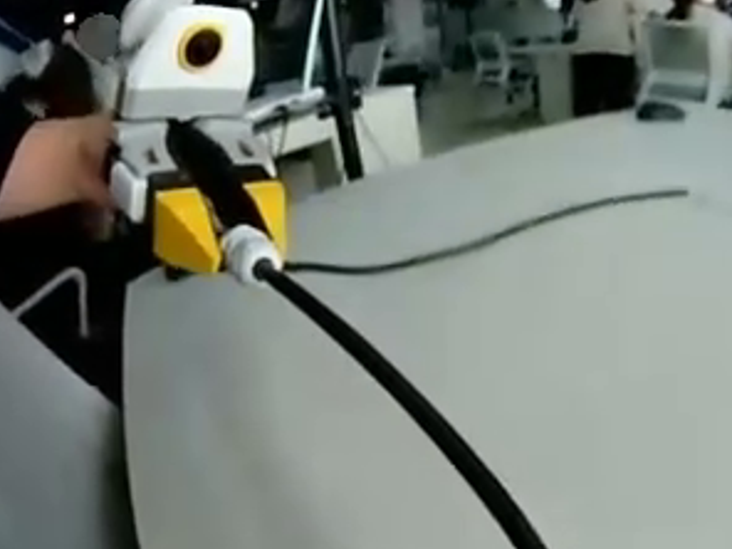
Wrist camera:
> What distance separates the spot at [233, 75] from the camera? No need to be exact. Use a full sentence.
The spot at [233, 75] lies at roughly 29 cm from the camera.
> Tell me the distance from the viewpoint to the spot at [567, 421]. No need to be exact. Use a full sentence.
The estimated depth of the spot at [567, 421] from the camera is 25 cm.
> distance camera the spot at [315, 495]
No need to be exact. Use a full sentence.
Looking through the camera, the spot at [315, 495] is about 26 cm away.
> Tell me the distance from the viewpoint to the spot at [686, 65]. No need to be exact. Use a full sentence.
The estimated depth of the spot at [686, 65] from the camera is 223 cm.
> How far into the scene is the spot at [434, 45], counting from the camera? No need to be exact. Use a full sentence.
The range from the camera to the spot at [434, 45] is 523 cm.
